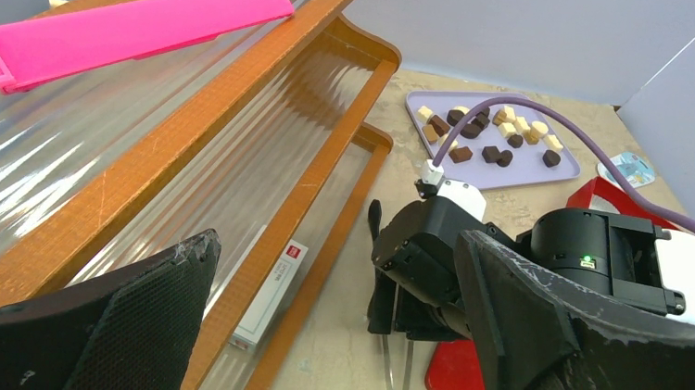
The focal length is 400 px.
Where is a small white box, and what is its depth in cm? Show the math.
Location: (263, 307)
Endpoints: (240, 347), (299, 244)
Size in the image = √((299 − 240)² + (347 − 244)²) = 119 px
True size ≈ 11.2 cm
Depth = focal length × true size / size in the image = 400 × 11.2 / 119 = 37.6 cm
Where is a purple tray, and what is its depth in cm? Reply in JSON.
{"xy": [525, 171], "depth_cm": 69.2}
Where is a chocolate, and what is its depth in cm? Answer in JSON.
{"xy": [552, 158], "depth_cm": 71.4}
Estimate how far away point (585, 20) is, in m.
0.770
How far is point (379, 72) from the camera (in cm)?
47.2
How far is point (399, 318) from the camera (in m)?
0.362
